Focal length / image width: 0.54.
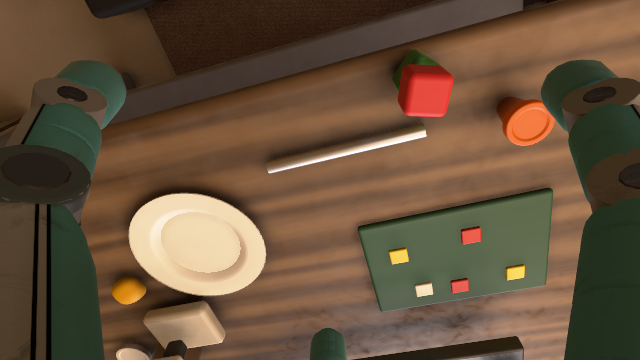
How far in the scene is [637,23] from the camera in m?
0.331

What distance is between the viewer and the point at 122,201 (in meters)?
0.448

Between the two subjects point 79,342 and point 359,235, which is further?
point 359,235

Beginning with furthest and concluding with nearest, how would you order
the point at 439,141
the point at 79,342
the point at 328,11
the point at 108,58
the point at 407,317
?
the point at 108,58
the point at 328,11
the point at 407,317
the point at 439,141
the point at 79,342

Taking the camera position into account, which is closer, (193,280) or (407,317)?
(193,280)

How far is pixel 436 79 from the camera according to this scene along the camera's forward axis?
11.27 inches

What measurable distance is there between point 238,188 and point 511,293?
426mm

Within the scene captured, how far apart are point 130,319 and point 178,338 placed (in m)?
0.103

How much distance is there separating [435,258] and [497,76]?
24.3 cm

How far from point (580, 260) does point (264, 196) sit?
385mm

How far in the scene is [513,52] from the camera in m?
0.346

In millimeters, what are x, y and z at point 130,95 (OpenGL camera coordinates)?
(-514, 229, -952)

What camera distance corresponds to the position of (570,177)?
16.46 inches

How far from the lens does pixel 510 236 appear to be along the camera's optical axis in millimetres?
453

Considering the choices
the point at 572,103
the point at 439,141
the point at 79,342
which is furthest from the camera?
the point at 439,141

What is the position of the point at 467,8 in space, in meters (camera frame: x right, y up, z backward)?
(0.349, 0.405, -0.829)

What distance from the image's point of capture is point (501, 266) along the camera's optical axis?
18.93 inches

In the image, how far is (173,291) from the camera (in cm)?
53.3

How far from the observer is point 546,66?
35.2 centimetres

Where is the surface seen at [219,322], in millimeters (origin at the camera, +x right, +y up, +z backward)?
(-154, -218, -537)

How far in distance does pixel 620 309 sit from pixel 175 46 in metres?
1.222

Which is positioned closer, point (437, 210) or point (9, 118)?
point (437, 210)

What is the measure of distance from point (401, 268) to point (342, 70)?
28.1cm
